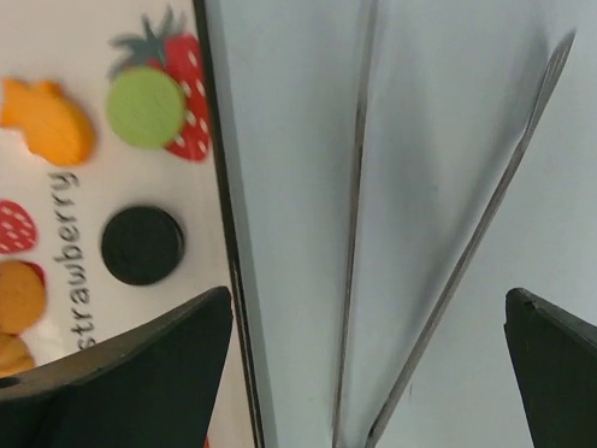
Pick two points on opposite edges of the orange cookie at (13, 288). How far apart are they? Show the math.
Physical size ≈ 4.4 cm
Endpoints: (13, 260), (13, 334)
Size in pixels = 334 - 260 = 74 px
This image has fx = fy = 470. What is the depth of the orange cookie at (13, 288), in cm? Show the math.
Distance = focal length * physical size / size in pixels = 470 * 4.4 / 74 = 27.9 cm
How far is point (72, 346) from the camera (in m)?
0.281
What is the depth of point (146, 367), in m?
0.093
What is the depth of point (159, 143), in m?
0.266
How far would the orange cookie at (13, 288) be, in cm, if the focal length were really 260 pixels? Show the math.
Distance = focal length * physical size / size in pixels = 260 * 4.4 / 74 = 15.5 cm
